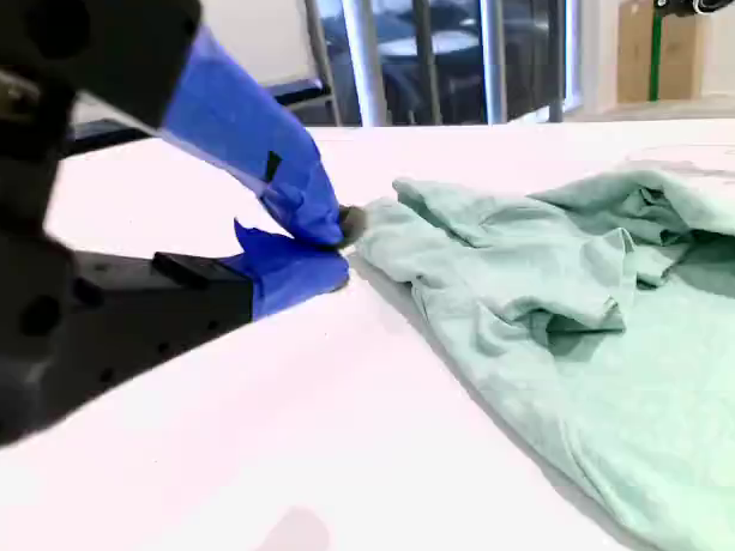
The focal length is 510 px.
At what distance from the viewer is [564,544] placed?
120 millimetres

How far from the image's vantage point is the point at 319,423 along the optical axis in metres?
0.18

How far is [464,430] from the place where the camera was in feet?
0.53

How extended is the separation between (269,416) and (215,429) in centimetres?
1.8

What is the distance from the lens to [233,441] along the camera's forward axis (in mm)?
175

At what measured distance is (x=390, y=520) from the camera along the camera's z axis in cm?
13.5

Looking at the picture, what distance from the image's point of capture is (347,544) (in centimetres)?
13.1

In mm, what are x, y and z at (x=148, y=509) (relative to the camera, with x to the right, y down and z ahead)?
(-61, 72, 154)

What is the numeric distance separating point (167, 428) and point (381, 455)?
0.08m

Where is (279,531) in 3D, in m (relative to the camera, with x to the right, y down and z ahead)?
(-0.022, 0.072, 0.138)

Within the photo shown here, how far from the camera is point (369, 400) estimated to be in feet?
0.60

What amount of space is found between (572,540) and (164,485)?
114 mm

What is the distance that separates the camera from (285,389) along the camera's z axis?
0.20m

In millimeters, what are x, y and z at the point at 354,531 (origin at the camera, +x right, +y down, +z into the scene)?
(-3, 71, 134)

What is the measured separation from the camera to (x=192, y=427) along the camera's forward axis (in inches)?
7.31

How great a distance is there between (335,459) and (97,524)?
6.6 cm

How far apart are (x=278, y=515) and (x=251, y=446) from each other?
0.03 metres
